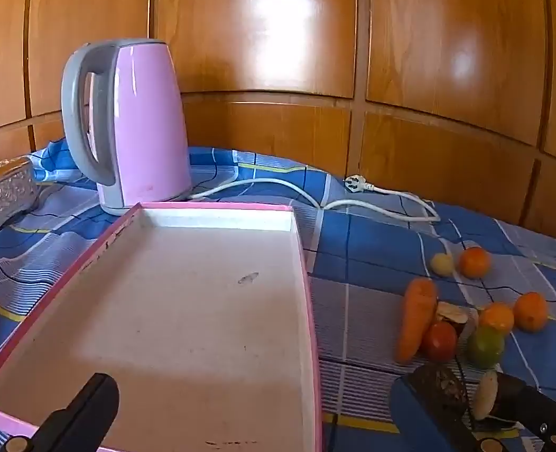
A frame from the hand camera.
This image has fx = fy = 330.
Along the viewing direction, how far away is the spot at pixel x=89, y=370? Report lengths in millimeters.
165 millimeters
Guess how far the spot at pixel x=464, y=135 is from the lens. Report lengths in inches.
20.3 inches
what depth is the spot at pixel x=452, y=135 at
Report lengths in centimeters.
52.2 centimeters
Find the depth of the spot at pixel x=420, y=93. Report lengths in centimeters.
50.6 centimeters
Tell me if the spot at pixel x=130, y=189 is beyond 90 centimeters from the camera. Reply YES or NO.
NO
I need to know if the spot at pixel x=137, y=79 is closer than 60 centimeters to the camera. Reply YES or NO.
YES
